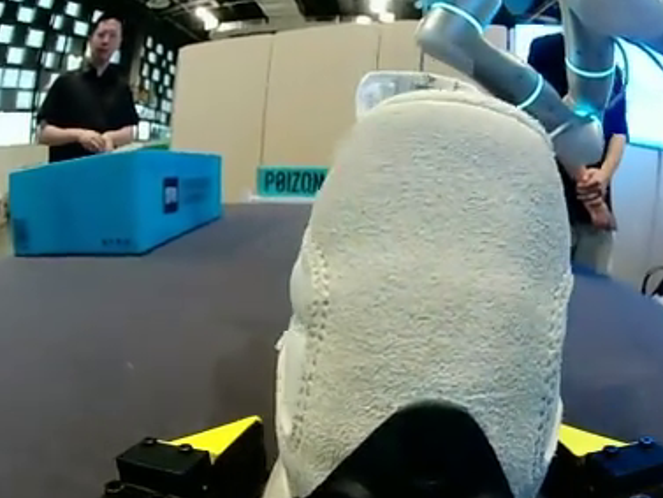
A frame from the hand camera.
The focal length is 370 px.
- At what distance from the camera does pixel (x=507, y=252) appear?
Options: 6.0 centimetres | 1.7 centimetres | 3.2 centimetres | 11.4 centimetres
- 6.0 centimetres
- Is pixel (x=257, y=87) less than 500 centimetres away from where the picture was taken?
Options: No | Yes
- Yes
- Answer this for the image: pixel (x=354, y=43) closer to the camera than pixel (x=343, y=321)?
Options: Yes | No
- No
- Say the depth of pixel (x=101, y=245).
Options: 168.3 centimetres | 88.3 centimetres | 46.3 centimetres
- 46.3 centimetres
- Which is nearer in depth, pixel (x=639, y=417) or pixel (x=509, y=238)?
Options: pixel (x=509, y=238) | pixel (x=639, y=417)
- pixel (x=509, y=238)
